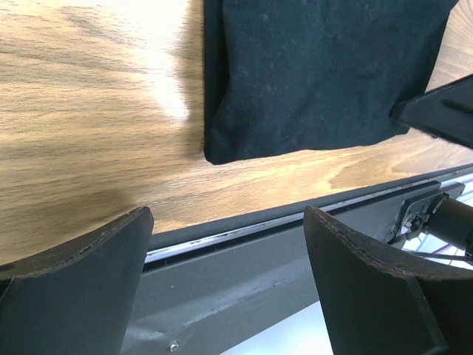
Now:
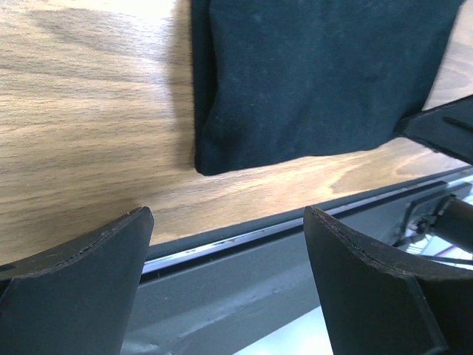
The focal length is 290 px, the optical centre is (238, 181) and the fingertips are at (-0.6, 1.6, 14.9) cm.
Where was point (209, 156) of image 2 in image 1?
[219, 145]
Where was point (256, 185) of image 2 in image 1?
[259, 177]
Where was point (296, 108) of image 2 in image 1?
[299, 102]
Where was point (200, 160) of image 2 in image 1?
[210, 150]
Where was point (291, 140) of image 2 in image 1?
[294, 133]
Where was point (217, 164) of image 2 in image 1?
[226, 153]
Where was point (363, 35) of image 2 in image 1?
[360, 36]
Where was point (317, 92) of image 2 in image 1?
[318, 87]
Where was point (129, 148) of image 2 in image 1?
[144, 136]
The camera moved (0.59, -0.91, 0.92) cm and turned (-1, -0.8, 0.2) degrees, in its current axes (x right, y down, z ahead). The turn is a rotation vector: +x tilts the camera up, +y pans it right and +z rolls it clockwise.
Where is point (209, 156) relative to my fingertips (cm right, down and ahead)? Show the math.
In image 1: (219, 145)
Lens distortion: small
Without the rotation = (219, 145) rotated by (1, 0.8, -0.2) degrees = (223, 140)
Shift in y = 140 − 156 = -16 px
Pixels from centre = 140 − 181 = -41 px
Depth = (focal length × move down − pixels from centre × move ahead) ÷ shift = (290 × (-0.91) − (-41) × 0.92) ÷ (-16) = (-263.9 − (-37.72)) ÷ (-16) = -226.18 ÷ (-16) = 14.1 cm
Right of the camera = (x − centre x) × depth ÷ focal length = (209 − 238) × 14.1 ÷ 290 = -1.4 cm
Down from the camera = (y − centre y) × depth ÷ focal length = (156 − 181) × 14.1 ÷ 290 = -1.2 cm
From the fingertips = (right, down, depth) − fingertips = (-1.4, -1.2, 14.1) − (-0.6, 1.6, 14.9) = (-0.8, -2.8, -0.8) cm
Between the fingers? no
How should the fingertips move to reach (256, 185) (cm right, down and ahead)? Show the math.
In image 1: (259, 177)
Lens distortion: small
Without the rotation = (259, 177) rotated by (1, 0.8, -0.2) degrees = (263, 172)
Shift in y = 172 − 185 = -13 px
Pixels from centre = 172 − 181 = -9 px
Depth = (focal length × move down − pixels from centre × move ahead) ÷ shift = (290 × (-0.91) − (-9) × 0.92) ÷ (-13) = (-263.9 − (-8.28)) ÷ (-13) = -255.62 ÷ (-13) = 19.7 cm
Right of the camera = (x − centre x) × depth ÷ focal length = (256 − 238) × 19.7 ÷ 290 = 1.2 cm
Down from the camera = (y − centre y) × depth ÷ focal length = (185 − 181) × 19.7 ÷ 290 = 0.3 cm
From the fingertips = (right, down, depth) − fingertips = (1.2, 0.3, 19.7) − (-0.6, 1.6, 14.9) = (1.8, -1.3, 4.8) cm
Between the fingers? no
